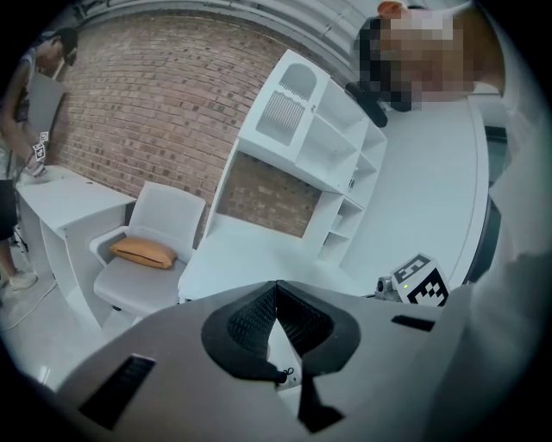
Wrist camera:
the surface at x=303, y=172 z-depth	0.69 meters
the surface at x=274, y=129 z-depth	0.54 meters
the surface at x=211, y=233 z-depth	0.66 meters
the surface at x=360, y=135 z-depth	0.73 meters
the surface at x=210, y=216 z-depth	0.57 meters
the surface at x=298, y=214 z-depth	1.07 meters
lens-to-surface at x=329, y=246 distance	1.06 meters
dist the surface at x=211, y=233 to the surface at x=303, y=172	0.60 meters
